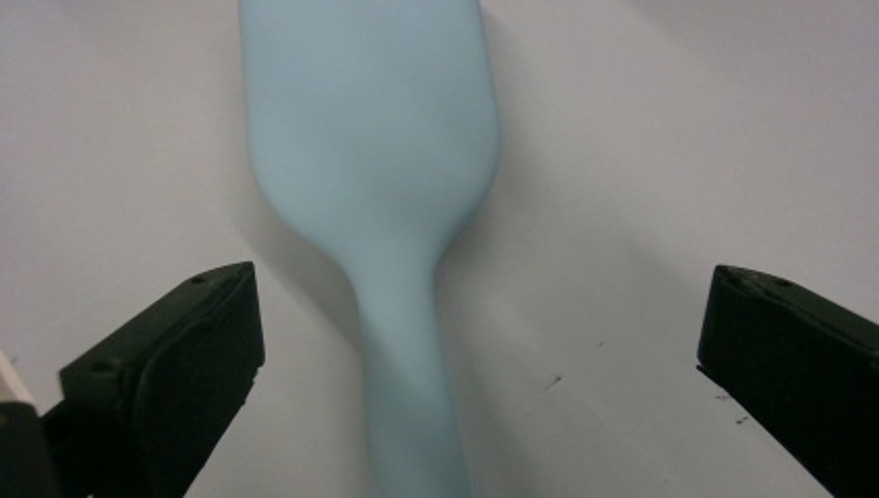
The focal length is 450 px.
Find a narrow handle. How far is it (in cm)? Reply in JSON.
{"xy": [413, 440], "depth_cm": 11.3}
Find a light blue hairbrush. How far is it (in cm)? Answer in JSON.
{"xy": [374, 113], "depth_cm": 12.4}
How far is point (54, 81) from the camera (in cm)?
16.9
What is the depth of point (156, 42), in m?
0.174
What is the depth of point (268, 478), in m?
0.133
